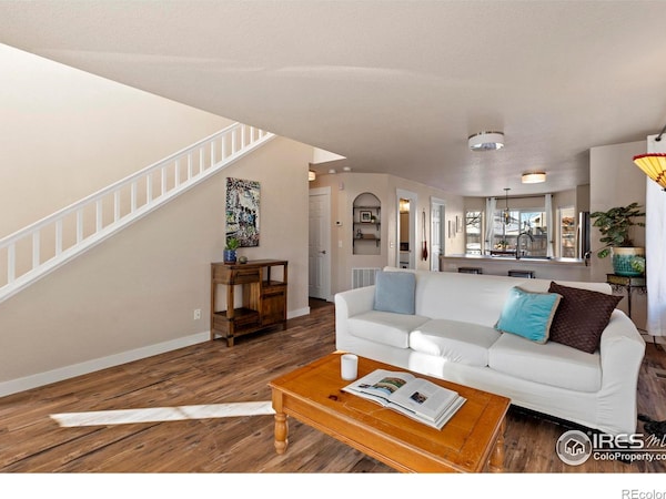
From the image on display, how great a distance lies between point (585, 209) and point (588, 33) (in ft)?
21.0

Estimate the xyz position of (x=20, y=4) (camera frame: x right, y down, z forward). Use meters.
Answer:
(-1.54, -1.20, 1.65)

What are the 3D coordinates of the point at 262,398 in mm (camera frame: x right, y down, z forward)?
(-532, 1128, 2515)

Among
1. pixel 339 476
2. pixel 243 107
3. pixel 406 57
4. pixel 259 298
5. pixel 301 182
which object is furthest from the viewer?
pixel 301 182

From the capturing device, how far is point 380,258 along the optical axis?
604 centimetres

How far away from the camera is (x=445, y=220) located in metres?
8.66

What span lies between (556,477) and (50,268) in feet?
12.2

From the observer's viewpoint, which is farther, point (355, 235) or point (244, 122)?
point (355, 235)

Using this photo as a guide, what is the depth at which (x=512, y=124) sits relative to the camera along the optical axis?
3324 mm

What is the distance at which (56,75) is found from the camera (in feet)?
10.3

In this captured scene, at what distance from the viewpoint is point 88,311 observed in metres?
3.00

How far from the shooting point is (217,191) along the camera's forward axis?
13.0 feet

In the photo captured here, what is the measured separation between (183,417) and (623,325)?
289 cm

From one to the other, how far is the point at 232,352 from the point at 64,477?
74.0 inches

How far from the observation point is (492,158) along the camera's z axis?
4.73m

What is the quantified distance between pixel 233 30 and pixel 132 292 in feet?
8.52

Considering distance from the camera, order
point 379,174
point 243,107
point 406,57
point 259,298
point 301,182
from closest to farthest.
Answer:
point 406,57 → point 243,107 → point 259,298 → point 301,182 → point 379,174

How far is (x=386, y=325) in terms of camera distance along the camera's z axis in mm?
2785

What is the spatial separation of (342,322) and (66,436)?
2059mm

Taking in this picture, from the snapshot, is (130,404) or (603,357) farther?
(130,404)

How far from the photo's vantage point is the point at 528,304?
2.36 metres

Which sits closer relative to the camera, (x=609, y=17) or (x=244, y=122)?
(x=609, y=17)

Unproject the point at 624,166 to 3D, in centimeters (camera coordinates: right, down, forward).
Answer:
(348, -99, 392)
